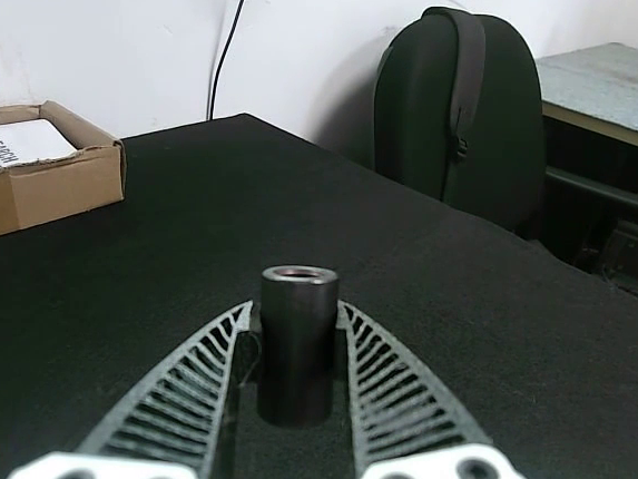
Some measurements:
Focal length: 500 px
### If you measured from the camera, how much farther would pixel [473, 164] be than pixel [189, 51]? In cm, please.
about 34.1 centimetres

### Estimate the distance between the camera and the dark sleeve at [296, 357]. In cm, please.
about 12.6 centimetres

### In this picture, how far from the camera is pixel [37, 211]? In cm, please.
about 37.2 centimetres

